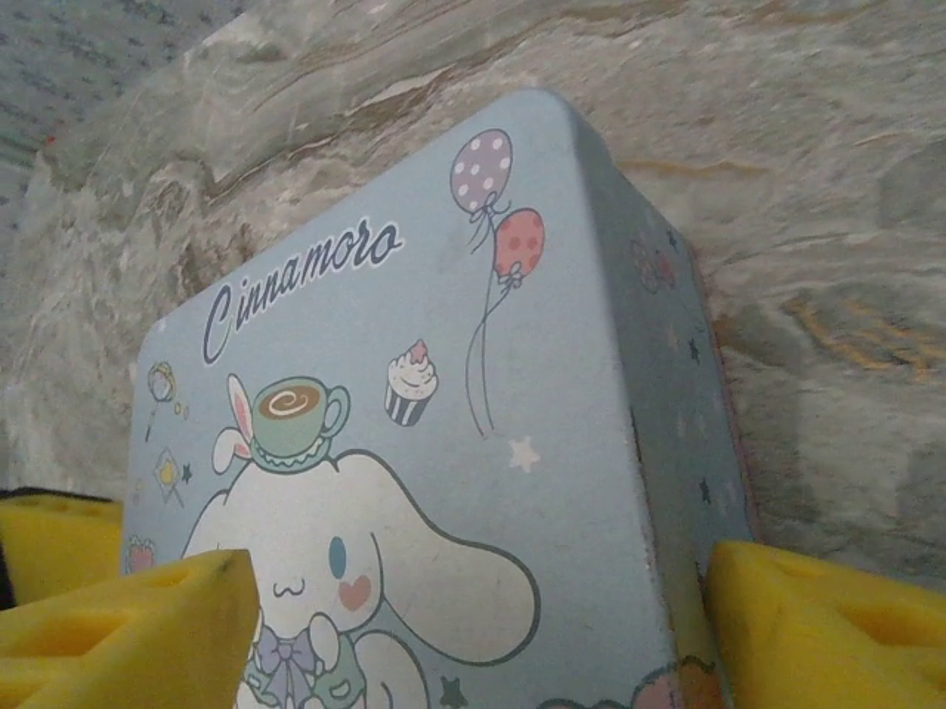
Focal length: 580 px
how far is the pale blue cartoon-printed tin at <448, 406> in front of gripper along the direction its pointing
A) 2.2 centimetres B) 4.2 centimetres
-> A
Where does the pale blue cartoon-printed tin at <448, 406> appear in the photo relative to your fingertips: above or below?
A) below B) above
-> B
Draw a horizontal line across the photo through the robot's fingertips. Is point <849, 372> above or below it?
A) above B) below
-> A
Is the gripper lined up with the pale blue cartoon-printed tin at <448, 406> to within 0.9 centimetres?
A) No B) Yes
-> A
